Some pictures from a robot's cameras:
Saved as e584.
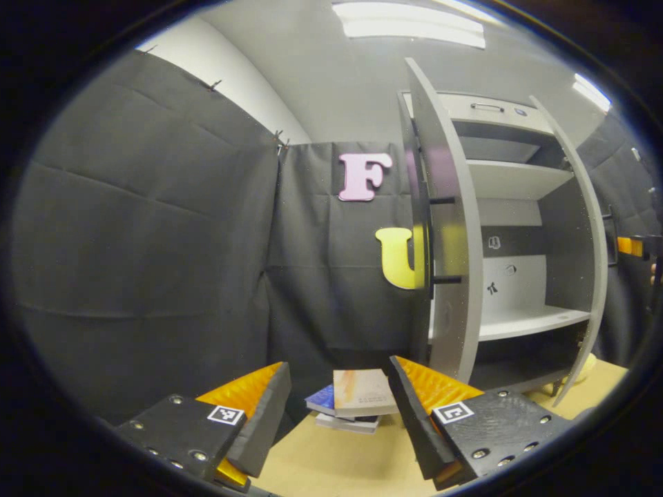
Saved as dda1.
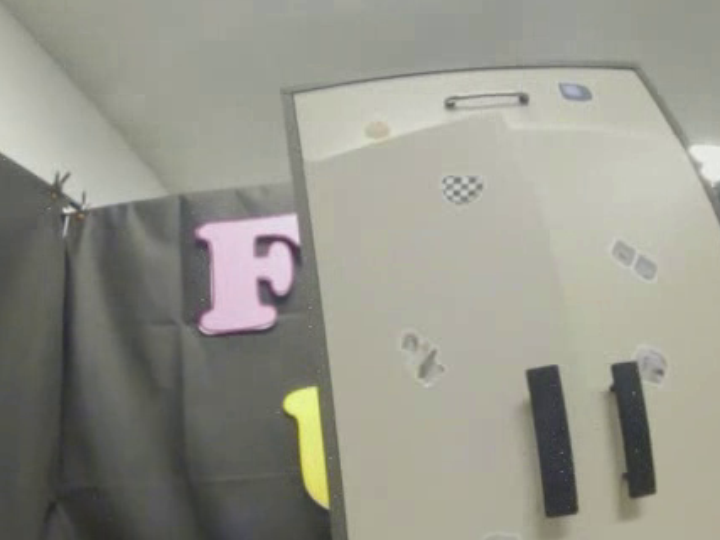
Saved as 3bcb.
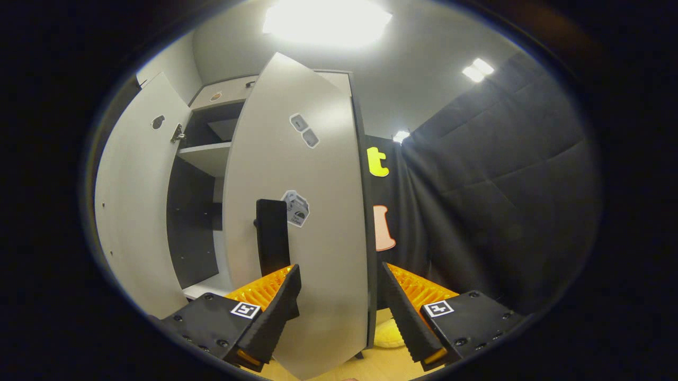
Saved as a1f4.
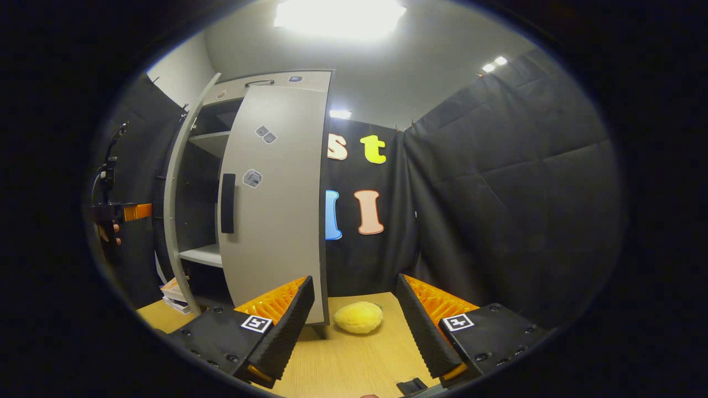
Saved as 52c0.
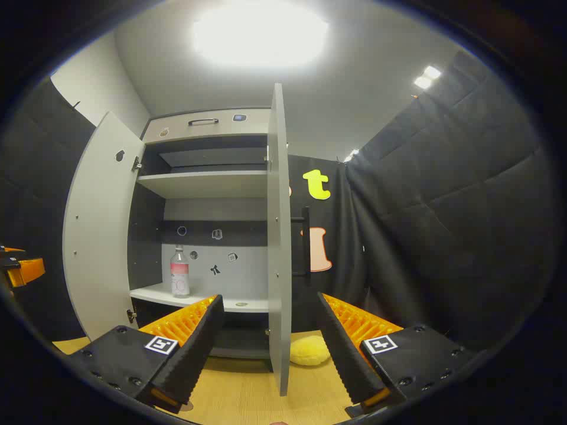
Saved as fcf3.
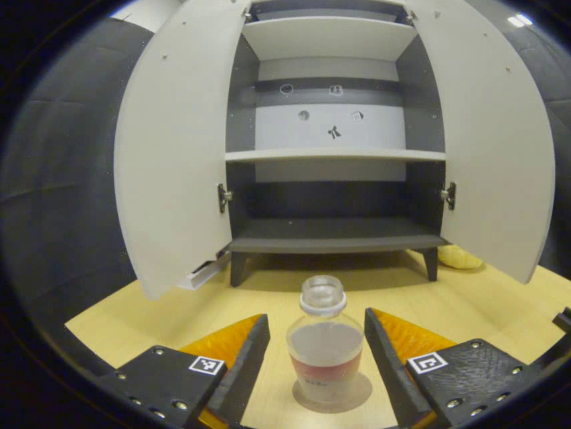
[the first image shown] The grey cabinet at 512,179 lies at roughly 453 millimeters from the camera.
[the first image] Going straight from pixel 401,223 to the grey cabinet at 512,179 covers 576 millimeters.
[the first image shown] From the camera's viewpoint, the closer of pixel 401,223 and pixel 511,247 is pixel 511,247.
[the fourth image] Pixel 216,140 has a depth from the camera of 363 millimeters.
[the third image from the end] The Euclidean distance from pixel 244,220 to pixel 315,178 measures 171 millimeters.
